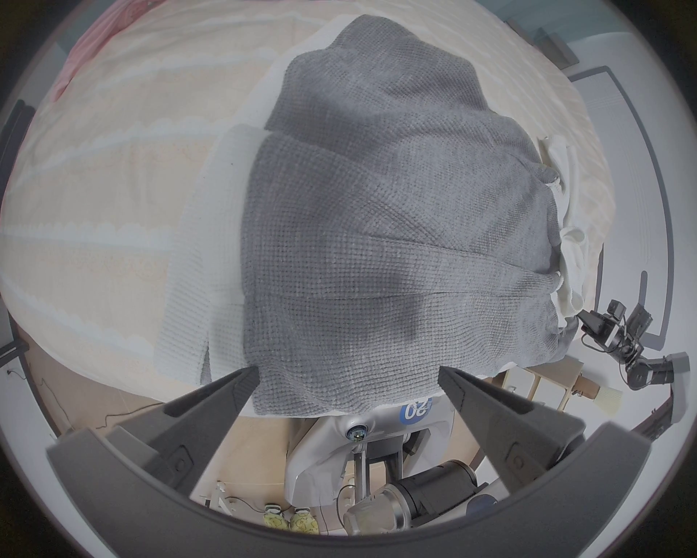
shallower of pixel [400, 146] and pixel [237, 384]:
Pixel [237, 384]
pixel [399, 215] observed depth:
11.5 cm
viewer distance to pixel [339, 120]:
10.1 cm
